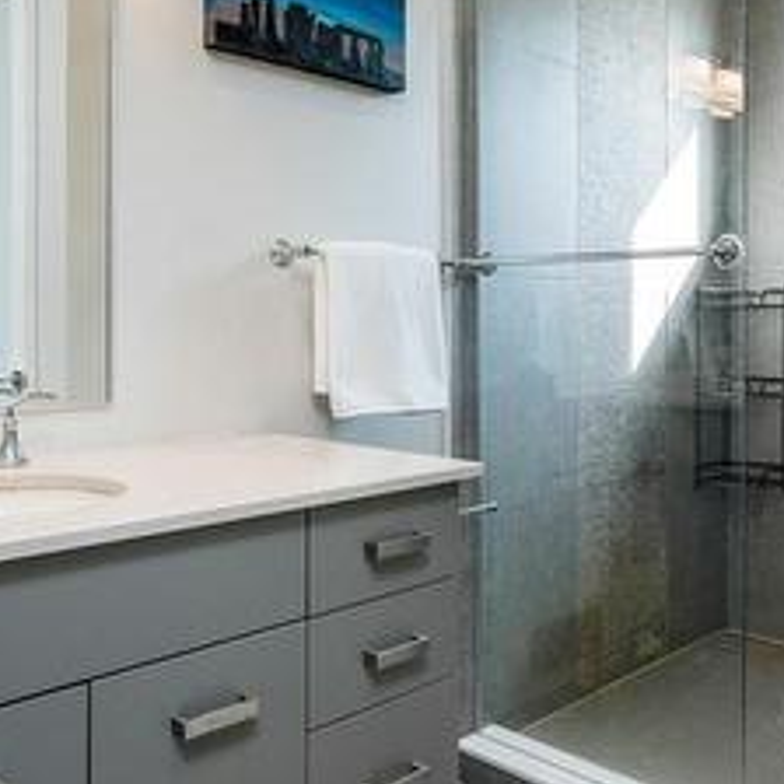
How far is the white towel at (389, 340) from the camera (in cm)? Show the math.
Endpoints: (380, 242), (380, 415)
Physical span ≈ 37.1 cm
Span in the image = 415 − 242 = 173 px
Focal length ≈ 860 px
Distance from the camera = focal length × physical span / span in the image = 860 × 37.1 / 173 = 184.4 cm
